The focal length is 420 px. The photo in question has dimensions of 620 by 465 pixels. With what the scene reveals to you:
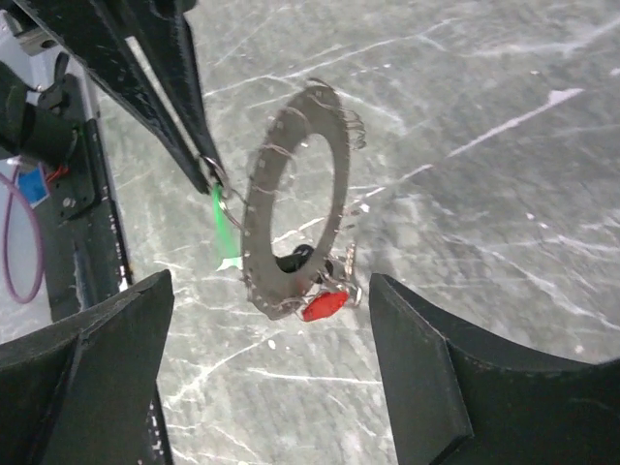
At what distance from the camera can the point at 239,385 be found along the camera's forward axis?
1.219ft

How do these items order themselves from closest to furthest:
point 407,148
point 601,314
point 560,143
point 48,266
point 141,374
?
point 141,374
point 601,314
point 560,143
point 407,148
point 48,266

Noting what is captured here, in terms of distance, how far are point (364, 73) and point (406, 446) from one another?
0.336 m

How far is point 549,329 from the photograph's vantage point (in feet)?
0.958

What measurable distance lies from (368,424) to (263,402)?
92mm

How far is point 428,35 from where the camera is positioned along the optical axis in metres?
0.362

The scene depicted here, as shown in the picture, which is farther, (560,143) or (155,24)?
(560,143)

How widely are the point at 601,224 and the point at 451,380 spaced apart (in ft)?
0.905

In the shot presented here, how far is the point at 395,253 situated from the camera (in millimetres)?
340

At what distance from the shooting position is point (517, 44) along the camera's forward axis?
0.333 m

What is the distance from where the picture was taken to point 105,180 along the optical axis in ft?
1.583

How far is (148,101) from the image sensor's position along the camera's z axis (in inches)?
5.96

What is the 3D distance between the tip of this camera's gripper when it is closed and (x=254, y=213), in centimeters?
5.8

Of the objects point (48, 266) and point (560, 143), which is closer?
point (560, 143)

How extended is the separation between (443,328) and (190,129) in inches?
4.84

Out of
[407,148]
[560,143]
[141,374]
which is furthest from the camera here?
[407,148]

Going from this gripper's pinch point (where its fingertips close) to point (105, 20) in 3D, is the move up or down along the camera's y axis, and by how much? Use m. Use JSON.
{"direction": "up", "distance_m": 0.086}

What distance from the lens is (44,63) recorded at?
57.0 cm

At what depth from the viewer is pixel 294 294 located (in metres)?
0.253

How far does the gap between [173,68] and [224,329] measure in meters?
0.283

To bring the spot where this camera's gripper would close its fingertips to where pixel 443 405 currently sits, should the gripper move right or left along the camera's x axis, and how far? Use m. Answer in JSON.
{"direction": "right", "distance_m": 0.039}

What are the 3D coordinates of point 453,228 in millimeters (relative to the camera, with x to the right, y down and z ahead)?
(109, -3, 327)

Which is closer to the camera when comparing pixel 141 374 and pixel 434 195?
pixel 141 374

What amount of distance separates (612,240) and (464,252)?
9.2 centimetres

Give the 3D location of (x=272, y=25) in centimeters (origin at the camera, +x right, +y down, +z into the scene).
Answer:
(-3.9, -21.3, 42.8)

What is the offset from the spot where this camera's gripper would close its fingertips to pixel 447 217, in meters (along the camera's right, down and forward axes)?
(0.119, -0.030, 0.182)

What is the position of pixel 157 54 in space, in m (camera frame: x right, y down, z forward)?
(-0.054, -0.063, 0.145)
